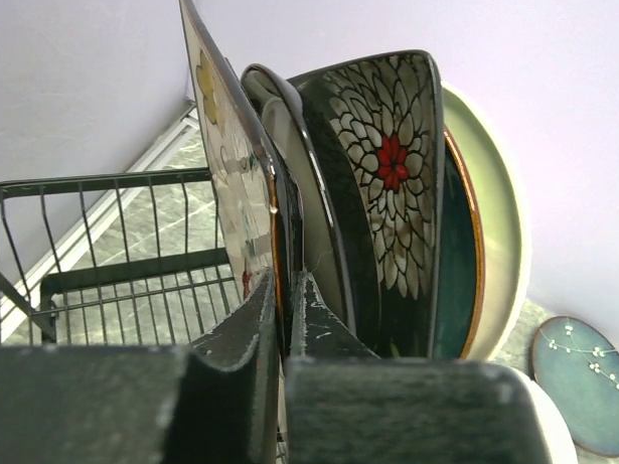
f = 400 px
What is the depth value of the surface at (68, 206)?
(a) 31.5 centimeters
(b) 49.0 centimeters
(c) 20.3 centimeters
b
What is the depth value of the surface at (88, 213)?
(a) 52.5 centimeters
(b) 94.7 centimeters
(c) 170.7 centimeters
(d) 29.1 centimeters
a
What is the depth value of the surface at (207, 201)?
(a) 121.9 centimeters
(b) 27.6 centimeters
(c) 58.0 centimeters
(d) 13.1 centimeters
c
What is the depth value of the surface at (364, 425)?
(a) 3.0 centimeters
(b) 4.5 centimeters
a
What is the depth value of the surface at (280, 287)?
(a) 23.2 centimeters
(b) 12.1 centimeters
b
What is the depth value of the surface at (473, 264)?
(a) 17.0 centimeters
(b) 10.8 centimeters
a
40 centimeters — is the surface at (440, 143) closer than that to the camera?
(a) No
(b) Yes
b
